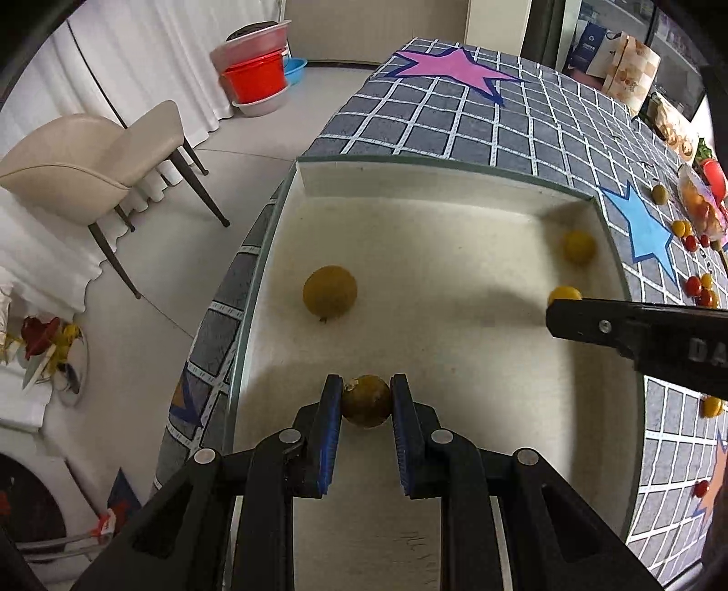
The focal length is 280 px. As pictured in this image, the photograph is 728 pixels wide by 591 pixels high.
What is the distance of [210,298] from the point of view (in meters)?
0.788

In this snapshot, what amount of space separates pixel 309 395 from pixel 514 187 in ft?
0.580

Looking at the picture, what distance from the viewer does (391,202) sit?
0.578 feet

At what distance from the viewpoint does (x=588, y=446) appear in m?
0.112

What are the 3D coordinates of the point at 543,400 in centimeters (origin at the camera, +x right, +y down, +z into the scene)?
(9.6, 4.9, 12.6)

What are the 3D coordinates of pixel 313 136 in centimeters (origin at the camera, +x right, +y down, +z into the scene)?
(-23.1, -75.9, 103.8)

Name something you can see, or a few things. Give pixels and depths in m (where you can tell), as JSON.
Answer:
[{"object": "dull olive-yellow fruit", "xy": [366, 401], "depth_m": 0.110}, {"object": "pink star", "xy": [455, 68]}, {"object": "shallow cream box", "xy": [455, 182], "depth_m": 0.159}, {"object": "beige chair", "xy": [91, 159]}]

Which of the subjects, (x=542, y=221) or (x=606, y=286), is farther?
(x=542, y=221)

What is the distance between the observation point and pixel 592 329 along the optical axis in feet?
0.300

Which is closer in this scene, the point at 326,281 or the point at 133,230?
the point at 326,281

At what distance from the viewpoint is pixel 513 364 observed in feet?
0.440

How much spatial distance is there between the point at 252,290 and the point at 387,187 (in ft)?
0.352

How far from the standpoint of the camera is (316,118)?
3.597 ft

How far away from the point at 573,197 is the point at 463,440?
7.06 inches

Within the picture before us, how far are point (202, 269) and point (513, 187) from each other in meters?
0.941

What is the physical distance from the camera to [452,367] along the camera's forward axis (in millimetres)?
136

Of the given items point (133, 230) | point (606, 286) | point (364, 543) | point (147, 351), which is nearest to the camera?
point (364, 543)

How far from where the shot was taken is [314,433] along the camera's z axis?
8.1 centimetres
